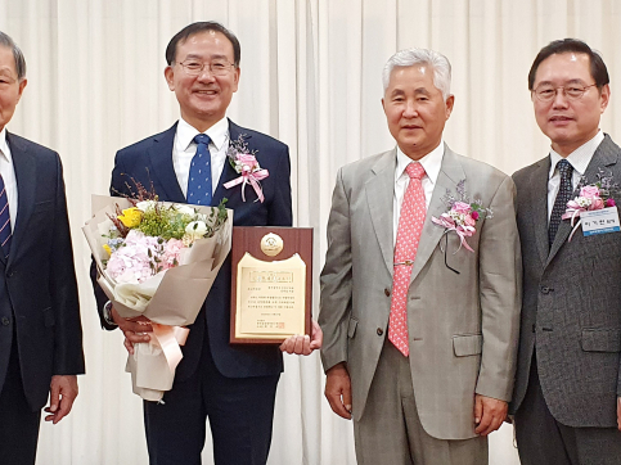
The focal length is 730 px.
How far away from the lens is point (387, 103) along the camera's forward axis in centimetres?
240

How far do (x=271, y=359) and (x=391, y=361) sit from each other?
37 cm

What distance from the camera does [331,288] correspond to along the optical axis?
242 cm

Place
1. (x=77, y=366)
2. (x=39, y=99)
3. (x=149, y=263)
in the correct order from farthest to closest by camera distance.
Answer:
(x=39, y=99) → (x=77, y=366) → (x=149, y=263)

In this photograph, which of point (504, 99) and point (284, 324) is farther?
point (504, 99)

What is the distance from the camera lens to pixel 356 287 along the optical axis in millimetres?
2383

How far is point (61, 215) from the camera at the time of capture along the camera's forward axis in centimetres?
238

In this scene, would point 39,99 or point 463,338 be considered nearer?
point 463,338

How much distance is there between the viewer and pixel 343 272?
2.42m

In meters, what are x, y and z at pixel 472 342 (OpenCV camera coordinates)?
(0.50, 0.34, 2.29)

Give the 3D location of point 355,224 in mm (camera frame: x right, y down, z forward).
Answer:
(146, -27, 2401)

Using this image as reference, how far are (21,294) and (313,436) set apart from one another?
2191 millimetres

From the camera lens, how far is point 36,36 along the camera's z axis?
3.84 metres

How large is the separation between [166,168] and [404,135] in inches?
30.0

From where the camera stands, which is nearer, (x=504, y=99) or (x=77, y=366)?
(x=77, y=366)

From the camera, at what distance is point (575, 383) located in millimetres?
2248

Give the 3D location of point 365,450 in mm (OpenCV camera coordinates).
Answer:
(175, 692, 2344)

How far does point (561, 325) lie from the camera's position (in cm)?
227

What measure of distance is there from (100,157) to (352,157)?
1.35 m

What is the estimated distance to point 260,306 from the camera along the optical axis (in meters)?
2.20

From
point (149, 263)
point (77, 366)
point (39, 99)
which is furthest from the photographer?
point (39, 99)

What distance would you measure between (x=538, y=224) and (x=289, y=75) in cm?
189

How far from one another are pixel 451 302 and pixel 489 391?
0.29 meters
